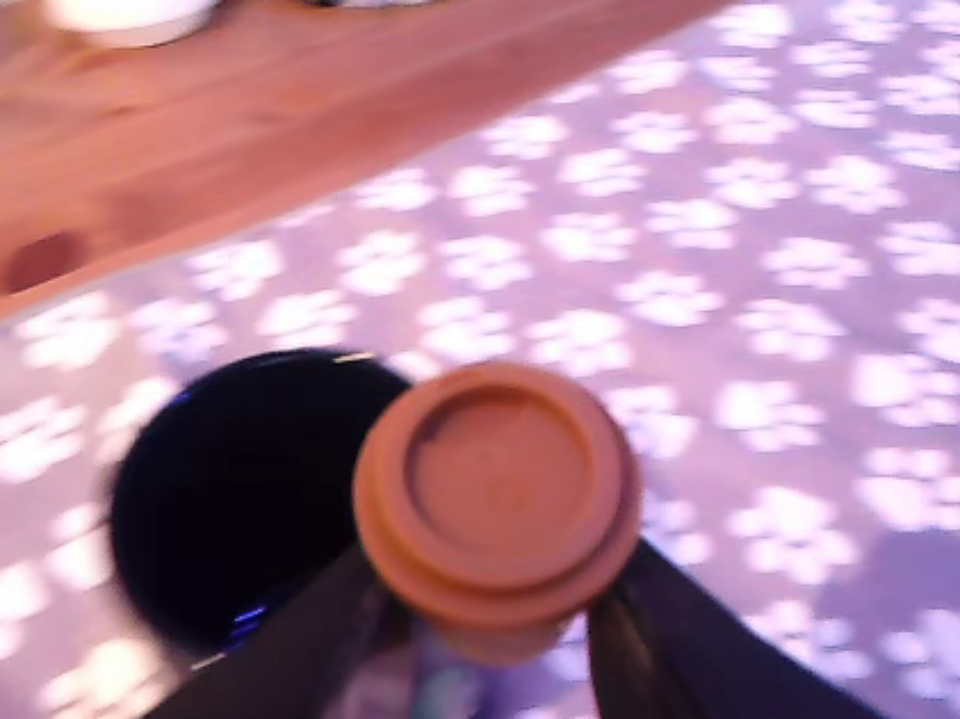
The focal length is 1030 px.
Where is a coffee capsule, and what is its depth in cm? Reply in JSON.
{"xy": [500, 496], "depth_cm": 10.0}
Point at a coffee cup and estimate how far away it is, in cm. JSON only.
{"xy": [245, 496], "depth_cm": 26.7}
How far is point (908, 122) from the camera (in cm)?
45.5
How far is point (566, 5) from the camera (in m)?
0.54
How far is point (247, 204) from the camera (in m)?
0.44
